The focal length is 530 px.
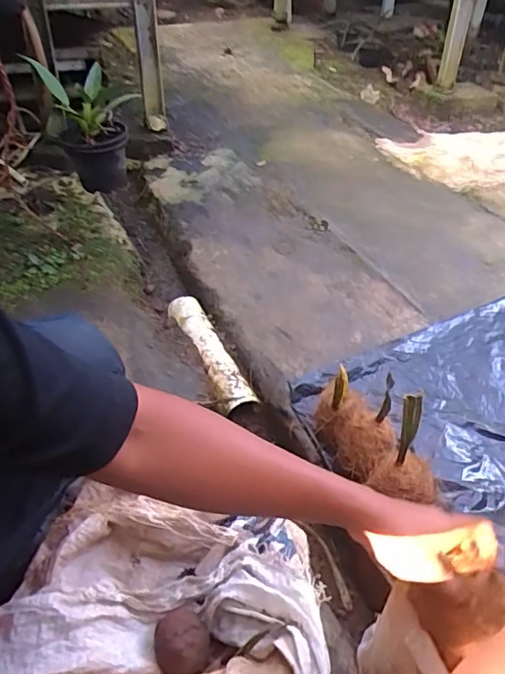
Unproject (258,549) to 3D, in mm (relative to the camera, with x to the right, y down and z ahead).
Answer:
(8, 298, 743)

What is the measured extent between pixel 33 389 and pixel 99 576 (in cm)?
45.4

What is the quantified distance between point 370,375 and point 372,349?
7.8cm

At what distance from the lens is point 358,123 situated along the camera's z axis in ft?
7.269

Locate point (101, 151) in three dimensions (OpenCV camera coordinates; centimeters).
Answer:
(-35.9, -44.2, 125.7)

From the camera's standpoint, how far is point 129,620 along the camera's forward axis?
688mm

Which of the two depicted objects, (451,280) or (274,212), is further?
(274,212)

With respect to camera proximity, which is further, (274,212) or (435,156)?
(435,156)

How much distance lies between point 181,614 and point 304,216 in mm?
1187

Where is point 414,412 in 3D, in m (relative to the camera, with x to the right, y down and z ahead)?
(0.234, 0.109, 0.762)

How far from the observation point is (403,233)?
5.073 ft

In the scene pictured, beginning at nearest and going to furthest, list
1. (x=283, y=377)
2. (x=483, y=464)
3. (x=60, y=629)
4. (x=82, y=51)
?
(x=60, y=629), (x=483, y=464), (x=283, y=377), (x=82, y=51)

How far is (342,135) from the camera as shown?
7.000 feet

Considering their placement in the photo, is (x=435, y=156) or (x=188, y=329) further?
(x=435, y=156)

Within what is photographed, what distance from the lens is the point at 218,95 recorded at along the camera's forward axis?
2.547 metres

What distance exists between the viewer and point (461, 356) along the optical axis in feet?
3.796

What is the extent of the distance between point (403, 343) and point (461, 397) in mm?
175

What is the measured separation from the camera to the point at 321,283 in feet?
4.474

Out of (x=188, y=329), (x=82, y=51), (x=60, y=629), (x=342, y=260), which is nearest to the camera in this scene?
(x=60, y=629)

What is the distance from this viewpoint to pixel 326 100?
8.092 ft

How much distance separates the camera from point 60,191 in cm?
178.2

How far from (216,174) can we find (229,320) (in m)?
0.787

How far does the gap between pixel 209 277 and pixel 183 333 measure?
0.208m
